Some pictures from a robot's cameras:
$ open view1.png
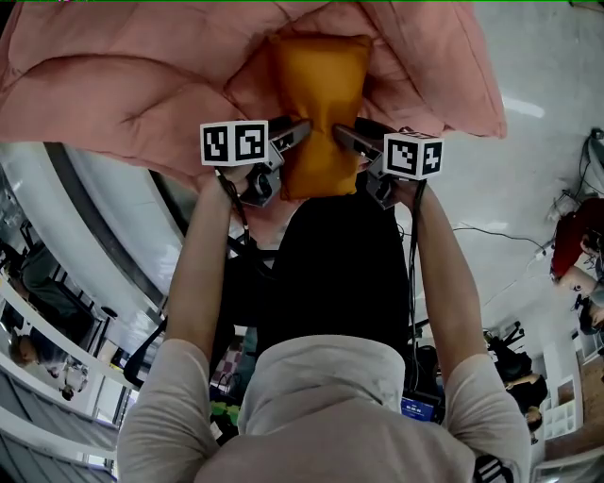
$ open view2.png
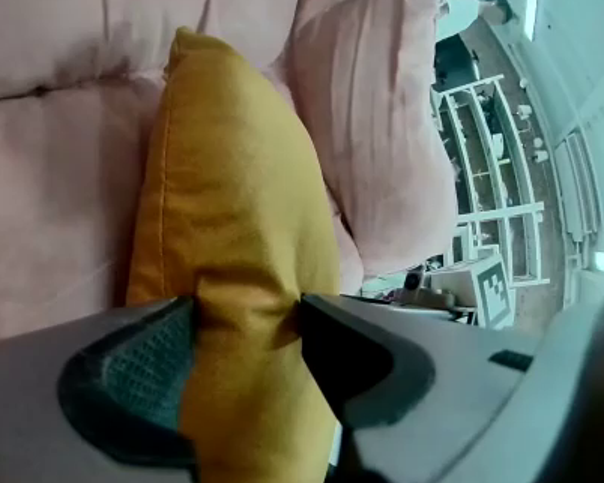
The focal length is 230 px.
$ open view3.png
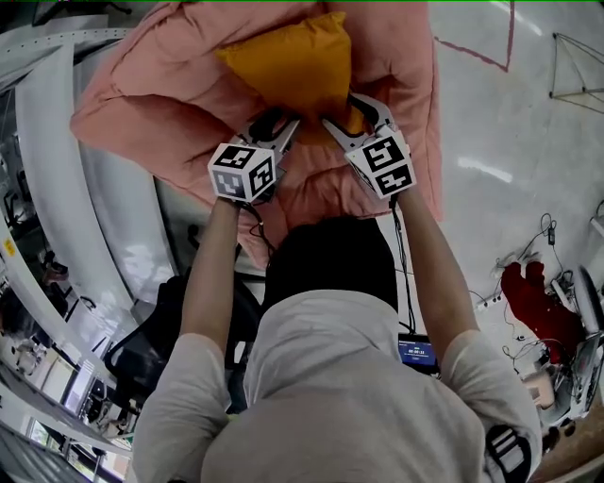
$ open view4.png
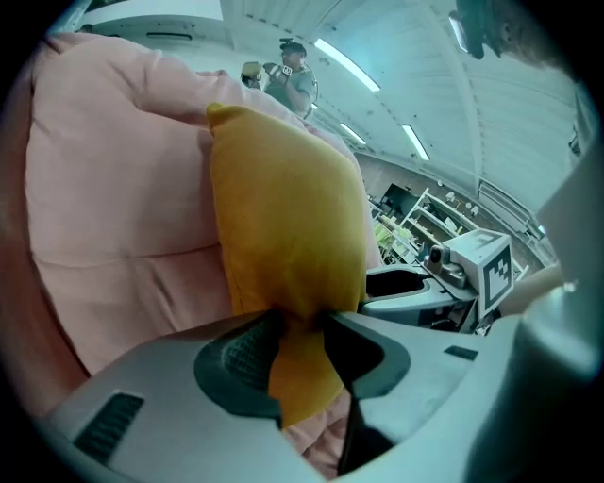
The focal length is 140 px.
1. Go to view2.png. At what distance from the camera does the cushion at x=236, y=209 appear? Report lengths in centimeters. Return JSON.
{"value_cm": 8.8}
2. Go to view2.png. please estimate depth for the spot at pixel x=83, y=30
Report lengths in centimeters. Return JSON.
{"value_cm": 6.0}
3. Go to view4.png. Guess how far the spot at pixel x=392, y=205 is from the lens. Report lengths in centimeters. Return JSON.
{"value_cm": 374.1}
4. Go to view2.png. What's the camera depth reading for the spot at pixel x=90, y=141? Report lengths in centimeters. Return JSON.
{"value_cm": 9.8}
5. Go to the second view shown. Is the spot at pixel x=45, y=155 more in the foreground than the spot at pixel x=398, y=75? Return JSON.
{"value": true}
